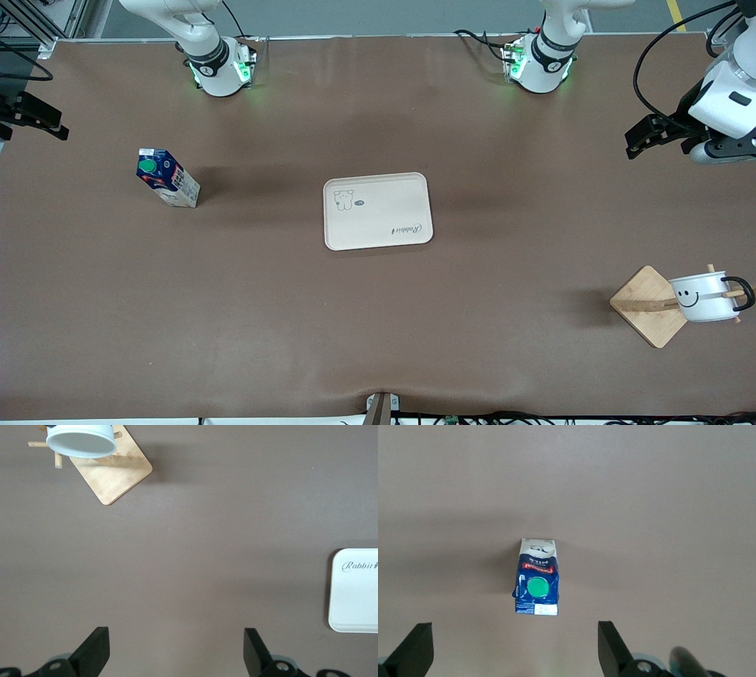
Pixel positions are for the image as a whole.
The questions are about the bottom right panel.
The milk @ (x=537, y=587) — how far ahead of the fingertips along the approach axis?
28.5 cm
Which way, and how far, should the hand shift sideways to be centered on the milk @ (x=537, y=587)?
right by 1.8 cm
